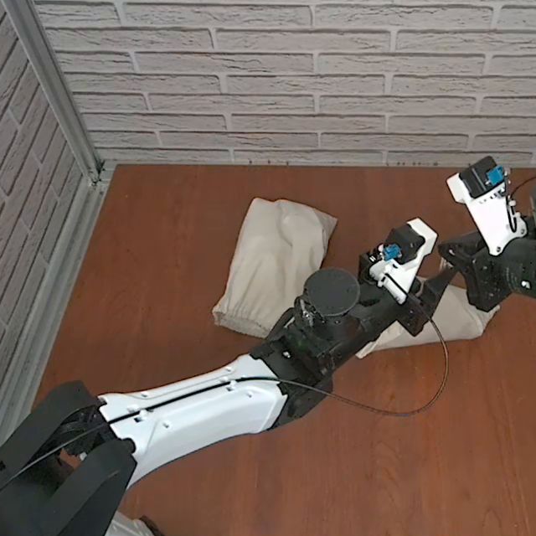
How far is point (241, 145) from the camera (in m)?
1.232
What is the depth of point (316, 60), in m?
1.078
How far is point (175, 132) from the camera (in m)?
1.208
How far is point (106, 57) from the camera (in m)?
1.074
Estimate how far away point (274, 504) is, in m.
0.830
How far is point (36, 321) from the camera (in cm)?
106.0
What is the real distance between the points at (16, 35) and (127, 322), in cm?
50.5
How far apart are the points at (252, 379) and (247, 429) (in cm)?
4.7
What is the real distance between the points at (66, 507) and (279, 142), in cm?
88.2
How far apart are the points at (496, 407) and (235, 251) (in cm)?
48.4
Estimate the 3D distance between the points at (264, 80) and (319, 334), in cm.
64.6
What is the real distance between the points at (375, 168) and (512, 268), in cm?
67.8
